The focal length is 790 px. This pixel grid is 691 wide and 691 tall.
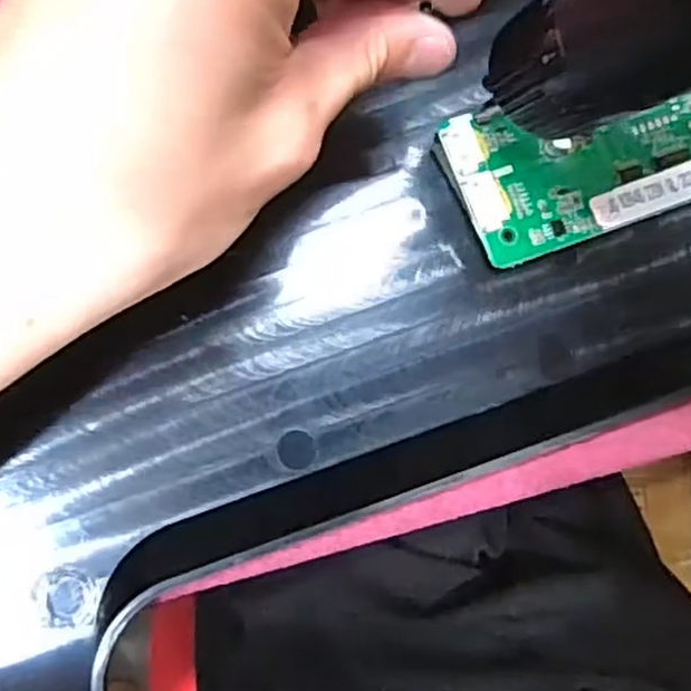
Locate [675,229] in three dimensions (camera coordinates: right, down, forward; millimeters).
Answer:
(99, -36, 247)

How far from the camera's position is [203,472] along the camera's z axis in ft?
0.77

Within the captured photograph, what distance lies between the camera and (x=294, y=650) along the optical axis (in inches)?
16.37

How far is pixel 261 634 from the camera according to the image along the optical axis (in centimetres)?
43.1

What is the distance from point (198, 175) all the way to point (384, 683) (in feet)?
1.12

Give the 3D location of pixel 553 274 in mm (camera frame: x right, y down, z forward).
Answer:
(61, -23, 244)

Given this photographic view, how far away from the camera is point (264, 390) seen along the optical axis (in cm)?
23.4

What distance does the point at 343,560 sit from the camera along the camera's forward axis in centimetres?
40.0

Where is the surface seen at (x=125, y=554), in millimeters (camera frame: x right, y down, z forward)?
(-65, 60, 228)

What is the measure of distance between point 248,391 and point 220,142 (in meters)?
0.11

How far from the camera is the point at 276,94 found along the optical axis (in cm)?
14.4

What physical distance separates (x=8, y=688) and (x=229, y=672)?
25.6 cm

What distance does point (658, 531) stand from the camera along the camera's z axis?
0.83m

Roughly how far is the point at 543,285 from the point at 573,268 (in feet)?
0.04

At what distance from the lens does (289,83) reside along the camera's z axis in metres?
0.15

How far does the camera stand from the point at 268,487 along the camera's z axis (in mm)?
235
